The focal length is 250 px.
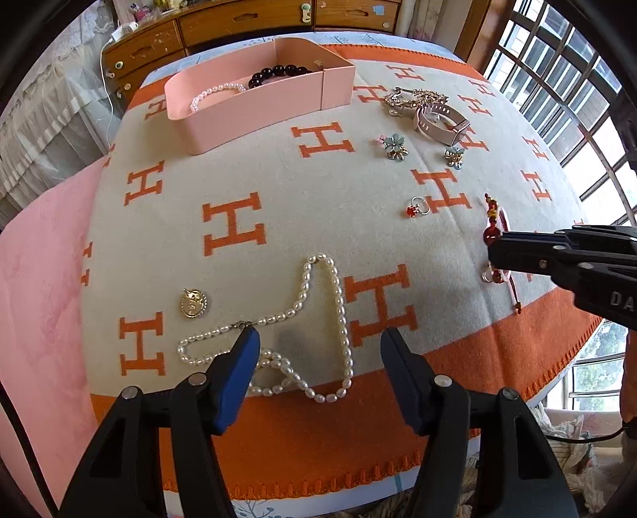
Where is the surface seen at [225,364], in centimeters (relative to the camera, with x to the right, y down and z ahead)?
(-3.5, 3.6, 8.5)

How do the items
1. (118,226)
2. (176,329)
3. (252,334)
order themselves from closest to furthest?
1. (252,334)
2. (176,329)
3. (118,226)

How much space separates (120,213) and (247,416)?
0.21 metres

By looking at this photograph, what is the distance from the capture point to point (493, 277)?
154 millimetres

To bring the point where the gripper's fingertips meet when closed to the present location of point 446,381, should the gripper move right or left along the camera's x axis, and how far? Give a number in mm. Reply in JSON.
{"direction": "right", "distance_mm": 46}

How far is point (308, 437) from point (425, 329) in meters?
0.10

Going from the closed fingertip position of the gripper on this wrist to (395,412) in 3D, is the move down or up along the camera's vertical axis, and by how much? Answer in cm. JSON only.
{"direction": "down", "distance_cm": 5.5}

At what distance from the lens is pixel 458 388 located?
0.07 m

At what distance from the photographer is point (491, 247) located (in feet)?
0.41

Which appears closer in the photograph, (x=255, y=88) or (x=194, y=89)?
(x=255, y=88)

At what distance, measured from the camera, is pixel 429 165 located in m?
0.19

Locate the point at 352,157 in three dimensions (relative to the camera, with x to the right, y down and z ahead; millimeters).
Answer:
(30, -95, 190)

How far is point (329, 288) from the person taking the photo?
155 millimetres

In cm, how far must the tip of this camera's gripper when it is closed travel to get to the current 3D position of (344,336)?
2.3

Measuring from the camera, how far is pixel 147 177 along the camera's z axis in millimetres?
183

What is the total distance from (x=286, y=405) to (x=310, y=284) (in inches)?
3.08

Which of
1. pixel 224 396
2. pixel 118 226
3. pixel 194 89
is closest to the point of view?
pixel 224 396

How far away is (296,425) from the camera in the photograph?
128mm

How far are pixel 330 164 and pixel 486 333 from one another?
0.18 metres

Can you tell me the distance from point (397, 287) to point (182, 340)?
14.7 centimetres

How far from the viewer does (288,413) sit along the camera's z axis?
5.14 inches

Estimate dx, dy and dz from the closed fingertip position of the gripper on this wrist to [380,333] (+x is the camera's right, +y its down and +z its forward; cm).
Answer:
(4.0, 0.5, 1.7)

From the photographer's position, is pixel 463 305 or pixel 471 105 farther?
pixel 471 105

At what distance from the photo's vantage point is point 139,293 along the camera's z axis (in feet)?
0.49

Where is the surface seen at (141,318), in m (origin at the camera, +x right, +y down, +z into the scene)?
(-0.129, 0.036, 0.144)

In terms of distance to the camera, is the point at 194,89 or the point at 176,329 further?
the point at 194,89

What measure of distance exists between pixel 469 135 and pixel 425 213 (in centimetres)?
15.4
